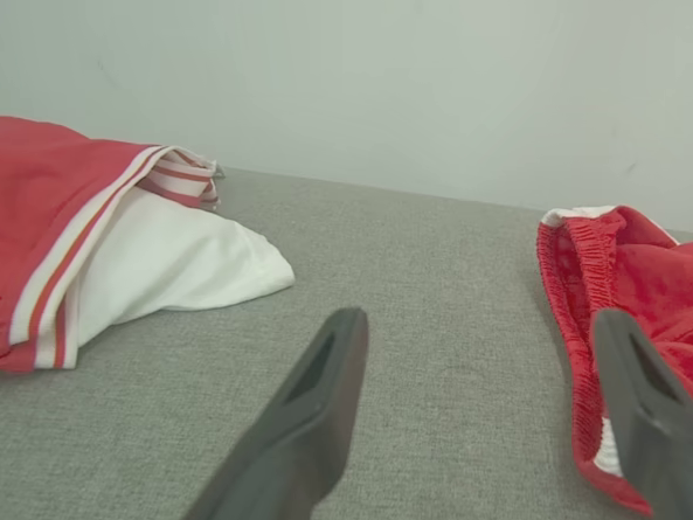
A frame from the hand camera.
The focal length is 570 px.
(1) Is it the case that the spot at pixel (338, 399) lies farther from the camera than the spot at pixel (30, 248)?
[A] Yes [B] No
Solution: [B] No
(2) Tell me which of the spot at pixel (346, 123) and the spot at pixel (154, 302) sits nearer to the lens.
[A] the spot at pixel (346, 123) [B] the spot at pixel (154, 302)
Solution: [B] the spot at pixel (154, 302)
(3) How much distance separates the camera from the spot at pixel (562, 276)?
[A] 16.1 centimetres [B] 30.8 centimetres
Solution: [B] 30.8 centimetres
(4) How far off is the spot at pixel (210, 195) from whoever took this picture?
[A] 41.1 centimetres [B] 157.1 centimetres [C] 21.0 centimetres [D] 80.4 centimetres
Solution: [A] 41.1 centimetres
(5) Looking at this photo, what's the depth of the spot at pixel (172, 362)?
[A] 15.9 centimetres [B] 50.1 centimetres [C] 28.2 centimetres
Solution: [C] 28.2 centimetres
